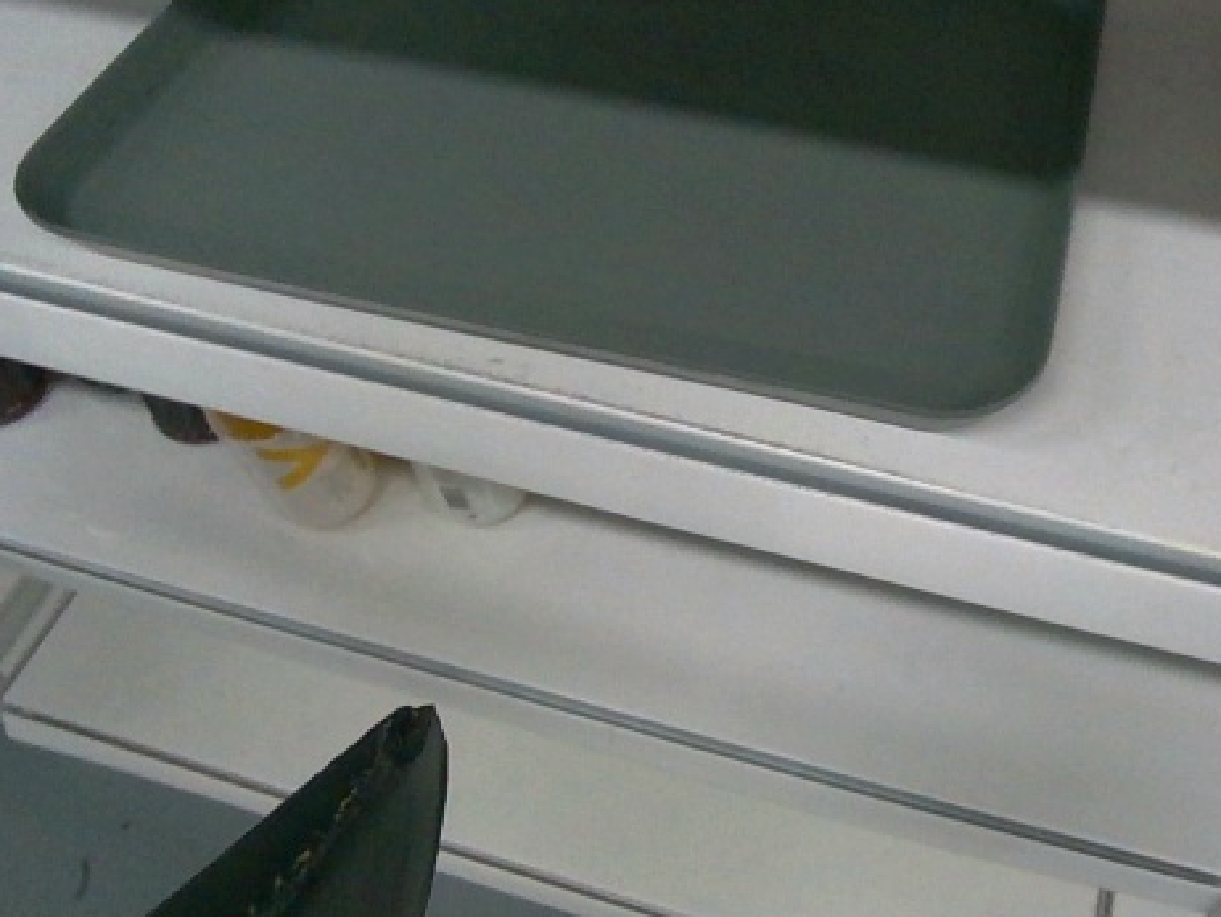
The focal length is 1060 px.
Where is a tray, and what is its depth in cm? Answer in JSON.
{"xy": [595, 133], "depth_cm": 38.3}
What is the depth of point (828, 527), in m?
0.31
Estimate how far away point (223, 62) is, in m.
0.41
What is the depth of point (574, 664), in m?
0.59
